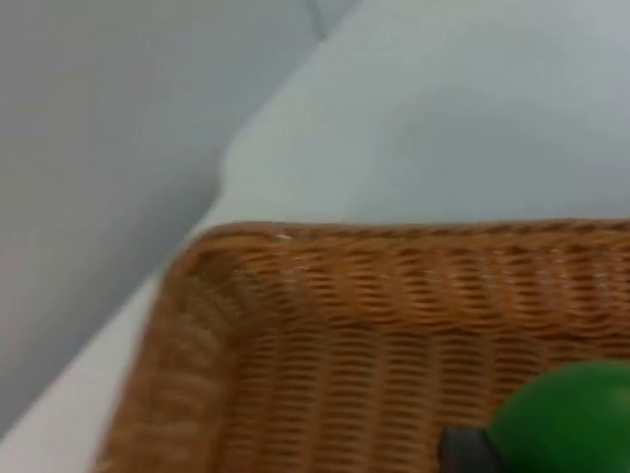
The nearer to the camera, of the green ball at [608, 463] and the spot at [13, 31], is the green ball at [608, 463].
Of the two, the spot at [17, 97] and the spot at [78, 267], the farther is the spot at [78, 267].
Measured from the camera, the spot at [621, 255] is 35.5 cm away.
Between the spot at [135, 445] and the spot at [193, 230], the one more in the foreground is the spot at [135, 445].
